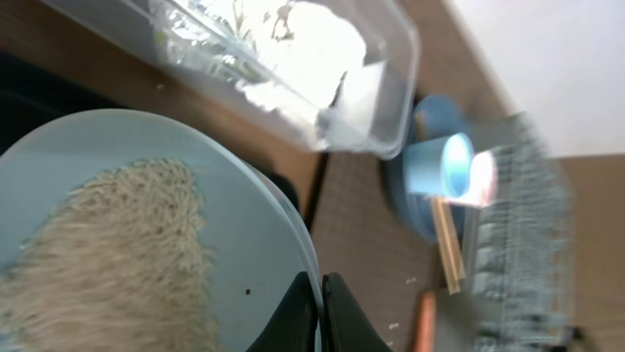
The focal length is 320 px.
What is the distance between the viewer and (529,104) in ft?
2.580

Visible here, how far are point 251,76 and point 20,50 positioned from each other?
0.137 meters

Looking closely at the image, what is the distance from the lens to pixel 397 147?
27.1 centimetres

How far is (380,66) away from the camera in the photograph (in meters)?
0.318

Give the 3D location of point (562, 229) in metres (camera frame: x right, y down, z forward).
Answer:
(0.699, 0.149, 0.885)

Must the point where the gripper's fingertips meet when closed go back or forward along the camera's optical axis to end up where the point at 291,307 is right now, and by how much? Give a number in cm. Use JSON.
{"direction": "back", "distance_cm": 2.6}

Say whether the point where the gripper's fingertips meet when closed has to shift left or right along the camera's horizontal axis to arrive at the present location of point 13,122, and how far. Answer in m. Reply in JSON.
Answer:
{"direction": "left", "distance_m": 0.168}

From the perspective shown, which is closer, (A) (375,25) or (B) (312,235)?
(A) (375,25)

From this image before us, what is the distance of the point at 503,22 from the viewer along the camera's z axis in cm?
58.7

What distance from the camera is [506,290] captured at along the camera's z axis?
1.537 feet

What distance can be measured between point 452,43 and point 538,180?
331 millimetres

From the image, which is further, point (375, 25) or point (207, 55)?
point (375, 25)

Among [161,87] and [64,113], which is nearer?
[64,113]

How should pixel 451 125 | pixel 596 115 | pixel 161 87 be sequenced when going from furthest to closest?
pixel 596 115 → pixel 451 125 → pixel 161 87

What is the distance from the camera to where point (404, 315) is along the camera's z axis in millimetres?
448

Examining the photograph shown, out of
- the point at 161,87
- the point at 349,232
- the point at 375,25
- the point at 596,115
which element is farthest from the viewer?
the point at 596,115

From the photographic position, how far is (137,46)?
219mm

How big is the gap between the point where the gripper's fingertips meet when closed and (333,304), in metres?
0.026

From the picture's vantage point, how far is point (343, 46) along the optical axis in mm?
304

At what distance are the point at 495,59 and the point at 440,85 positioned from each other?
9.26 inches

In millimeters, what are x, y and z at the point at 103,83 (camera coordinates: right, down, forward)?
(-139, -61, 206)

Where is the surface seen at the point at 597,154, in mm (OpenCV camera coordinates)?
(811, -62, 903)

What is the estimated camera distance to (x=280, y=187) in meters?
0.303

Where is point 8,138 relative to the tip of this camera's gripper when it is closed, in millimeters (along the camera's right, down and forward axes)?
(-169, -55, 79)

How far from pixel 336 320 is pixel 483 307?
0.515m

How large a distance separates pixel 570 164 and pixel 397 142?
0.957m

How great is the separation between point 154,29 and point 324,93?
0.512ft
